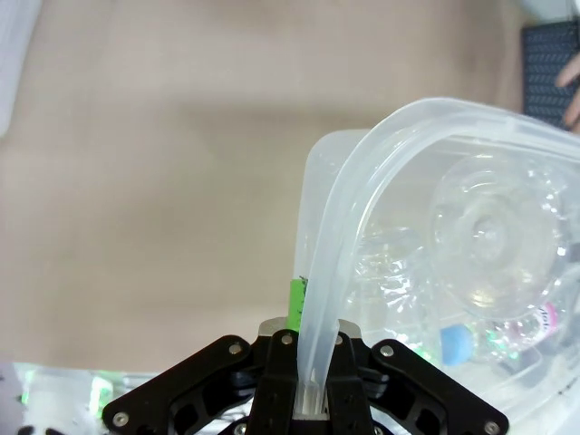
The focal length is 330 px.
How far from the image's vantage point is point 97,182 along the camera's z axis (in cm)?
28.7

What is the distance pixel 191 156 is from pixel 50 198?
15.9 centimetres

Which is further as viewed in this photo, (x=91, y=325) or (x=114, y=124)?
(x=91, y=325)

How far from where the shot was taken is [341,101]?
1.113ft

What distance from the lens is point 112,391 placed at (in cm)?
49.7

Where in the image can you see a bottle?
[494, 235]

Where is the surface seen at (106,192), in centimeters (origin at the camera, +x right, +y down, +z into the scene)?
(-18.3, -3.0, 29.3)

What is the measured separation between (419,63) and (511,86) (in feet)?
0.689

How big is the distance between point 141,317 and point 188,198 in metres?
0.154

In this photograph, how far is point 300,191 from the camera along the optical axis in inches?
14.09

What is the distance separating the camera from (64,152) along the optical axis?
0.875 feet

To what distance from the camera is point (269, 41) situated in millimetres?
296

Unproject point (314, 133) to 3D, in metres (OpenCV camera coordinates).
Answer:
(0.026, -0.095, 0.342)

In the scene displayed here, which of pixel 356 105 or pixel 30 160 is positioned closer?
pixel 30 160

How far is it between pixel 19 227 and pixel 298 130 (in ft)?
1.066

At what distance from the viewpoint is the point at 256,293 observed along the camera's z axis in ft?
1.252

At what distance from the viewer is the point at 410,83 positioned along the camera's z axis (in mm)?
359
